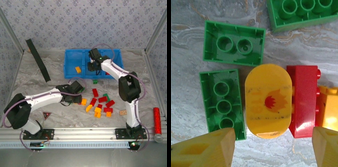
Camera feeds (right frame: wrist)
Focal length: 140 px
sideways and up-down end effector shift to the red brick @ x=303, y=101: right by 2.6 centimeters / up by 0.8 centimeters
TCP approach distance the red brick @ x=303, y=101: 3.0 centimeters
lateral gap from the gripper to the orange block @ x=337, y=109: right by 5.7 centimeters
forward gripper travel left to the orange block @ x=337, y=109: 3.1 centimeters
